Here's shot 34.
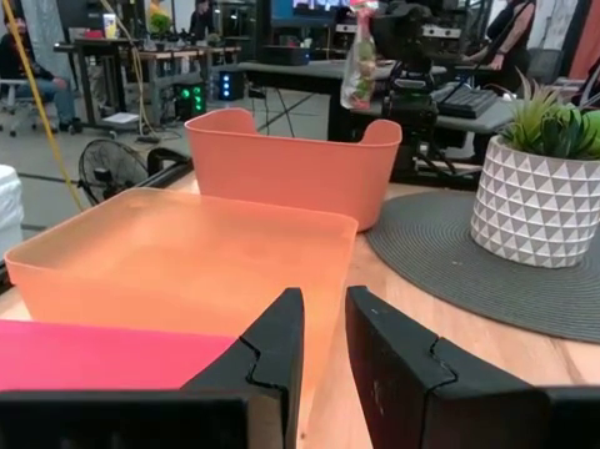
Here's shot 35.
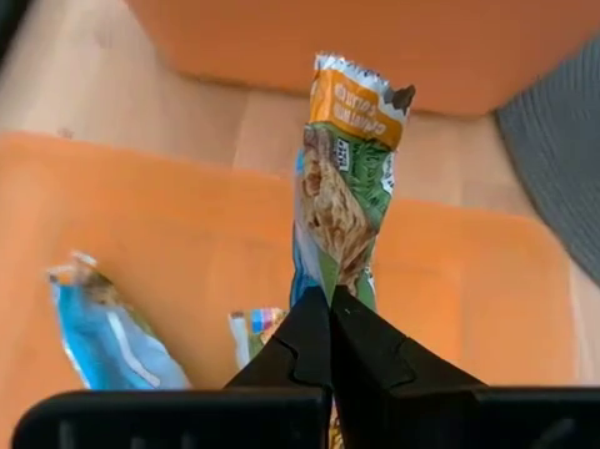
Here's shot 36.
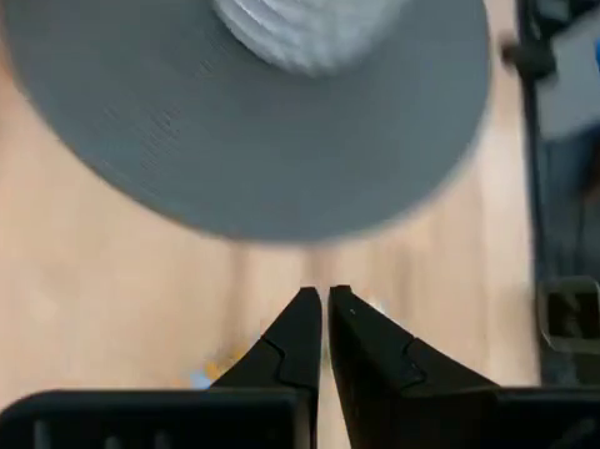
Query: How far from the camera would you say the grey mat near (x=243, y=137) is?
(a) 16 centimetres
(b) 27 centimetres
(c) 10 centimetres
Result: b
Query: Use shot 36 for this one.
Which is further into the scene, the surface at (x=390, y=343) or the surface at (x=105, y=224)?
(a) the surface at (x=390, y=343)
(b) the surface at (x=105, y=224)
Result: b
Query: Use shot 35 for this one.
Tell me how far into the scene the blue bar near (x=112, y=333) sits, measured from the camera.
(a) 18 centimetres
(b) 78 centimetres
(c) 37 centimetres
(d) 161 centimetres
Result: a
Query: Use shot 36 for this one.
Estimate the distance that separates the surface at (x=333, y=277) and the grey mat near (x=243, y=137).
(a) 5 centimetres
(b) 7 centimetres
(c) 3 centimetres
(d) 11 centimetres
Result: d
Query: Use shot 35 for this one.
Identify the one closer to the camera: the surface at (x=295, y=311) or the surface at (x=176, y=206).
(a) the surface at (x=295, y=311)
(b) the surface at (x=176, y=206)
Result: a
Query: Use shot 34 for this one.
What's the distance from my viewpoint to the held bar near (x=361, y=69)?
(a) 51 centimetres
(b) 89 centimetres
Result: a
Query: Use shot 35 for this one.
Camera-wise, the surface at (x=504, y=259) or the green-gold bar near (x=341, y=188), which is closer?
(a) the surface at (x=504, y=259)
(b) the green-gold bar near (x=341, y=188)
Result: b
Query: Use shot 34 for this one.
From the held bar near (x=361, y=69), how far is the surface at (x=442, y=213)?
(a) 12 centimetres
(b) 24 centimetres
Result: b
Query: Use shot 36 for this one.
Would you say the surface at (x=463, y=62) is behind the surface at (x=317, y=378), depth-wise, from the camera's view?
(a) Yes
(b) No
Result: a
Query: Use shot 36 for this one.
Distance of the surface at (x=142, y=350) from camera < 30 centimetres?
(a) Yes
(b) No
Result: a
